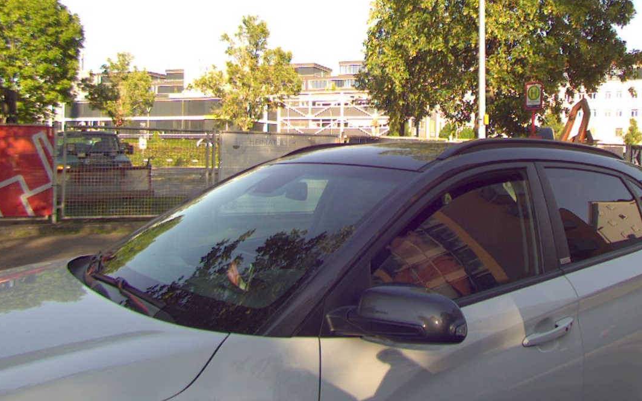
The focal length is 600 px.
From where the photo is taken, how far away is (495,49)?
1760 cm

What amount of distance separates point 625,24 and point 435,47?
4.82m

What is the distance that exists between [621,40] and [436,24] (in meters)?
5.22

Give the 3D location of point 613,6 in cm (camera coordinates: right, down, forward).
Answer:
(730, -463, 1428)

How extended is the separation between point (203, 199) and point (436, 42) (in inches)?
563

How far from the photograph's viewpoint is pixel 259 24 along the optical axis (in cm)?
3122

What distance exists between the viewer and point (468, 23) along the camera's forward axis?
54.0ft

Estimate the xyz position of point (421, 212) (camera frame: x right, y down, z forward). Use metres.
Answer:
(0.63, 0.07, 3.71)

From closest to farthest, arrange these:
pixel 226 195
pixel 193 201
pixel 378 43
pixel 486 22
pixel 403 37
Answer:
pixel 226 195 < pixel 193 201 < pixel 486 22 < pixel 403 37 < pixel 378 43

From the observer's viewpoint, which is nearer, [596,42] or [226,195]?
[226,195]

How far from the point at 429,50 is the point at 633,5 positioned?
582 centimetres

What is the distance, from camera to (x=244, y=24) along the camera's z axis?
30966 millimetres

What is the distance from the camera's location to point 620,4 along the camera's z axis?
14632mm

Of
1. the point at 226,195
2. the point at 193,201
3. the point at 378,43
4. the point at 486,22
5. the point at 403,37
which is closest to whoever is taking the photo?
the point at 226,195

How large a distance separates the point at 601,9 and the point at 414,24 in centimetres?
496

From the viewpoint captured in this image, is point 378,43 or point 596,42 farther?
point 378,43

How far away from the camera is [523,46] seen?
14503 millimetres

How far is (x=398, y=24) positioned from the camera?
55.3 feet

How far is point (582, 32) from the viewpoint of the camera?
1738cm

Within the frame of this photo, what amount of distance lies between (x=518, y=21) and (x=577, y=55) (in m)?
3.32

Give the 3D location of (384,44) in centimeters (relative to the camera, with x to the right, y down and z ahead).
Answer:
(186, -433, 1696)

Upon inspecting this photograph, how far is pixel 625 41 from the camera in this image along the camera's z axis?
52.3 feet
